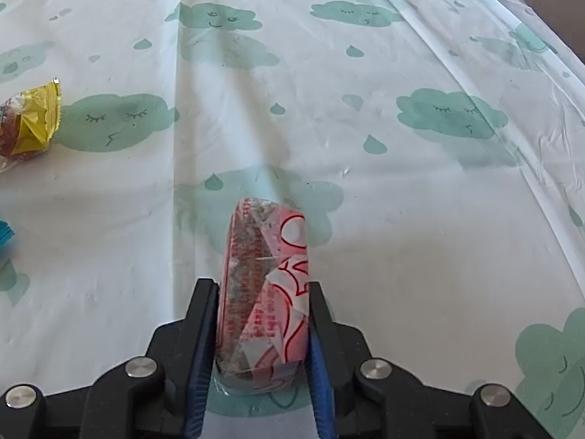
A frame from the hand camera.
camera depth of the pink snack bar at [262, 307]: 9.8 centimetres
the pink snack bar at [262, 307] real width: 2.2 centimetres
